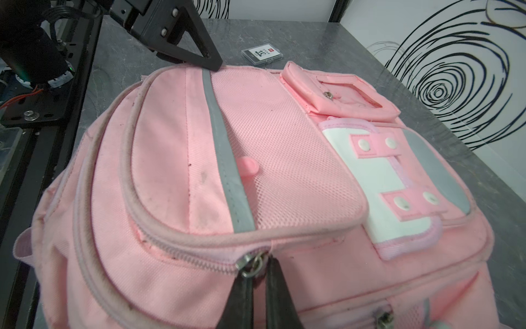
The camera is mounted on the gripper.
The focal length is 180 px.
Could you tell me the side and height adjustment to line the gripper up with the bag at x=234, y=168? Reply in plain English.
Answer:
12 mm to the left and 34 mm up in the end effector's frame.
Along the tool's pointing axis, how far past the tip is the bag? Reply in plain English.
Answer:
That'd be 37 mm.
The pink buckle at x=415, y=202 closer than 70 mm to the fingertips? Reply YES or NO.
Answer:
NO.
